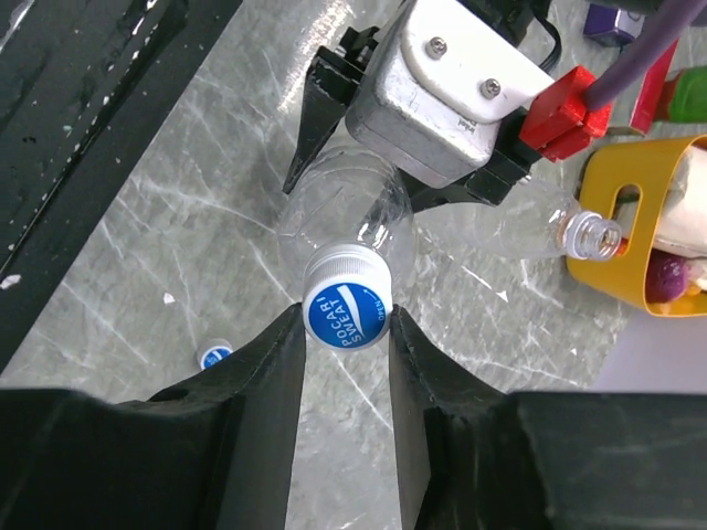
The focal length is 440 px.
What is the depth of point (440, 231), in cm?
46.9
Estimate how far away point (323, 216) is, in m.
0.180
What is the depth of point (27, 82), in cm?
27.9
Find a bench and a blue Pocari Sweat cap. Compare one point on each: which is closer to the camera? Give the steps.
Bench: pixel (133, 276), depth ≈ 33.9 cm
Blue Pocari Sweat cap: pixel (347, 309), depth ≈ 13.5 cm
Depths: 13.5 < 33.9
Closer: blue Pocari Sweat cap
